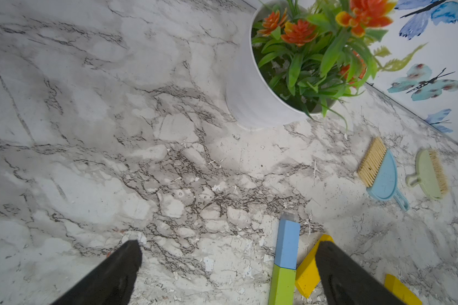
Input: From the wrist camera, does the yellow block seen at [307, 274] show up left or right of the gripper? Reply in plain English.
Output: From what I can see, right.
Input: Find how much the blue block seen at [285, 260] is above or below the end effector axis, per the wrist camera. Reply in plain English.
Output: Roughly 17.2 cm down.
Input: With respect to the gripper, is the blue dustpan seen at [384, 190] located on the left or on the right? Reply in plain English.
Output: Going by the photo, right.
Input: Estimate the camera's range to the blue block seen at [285, 260]. Reply in plain English.
Output: Estimated at 26.6 cm.
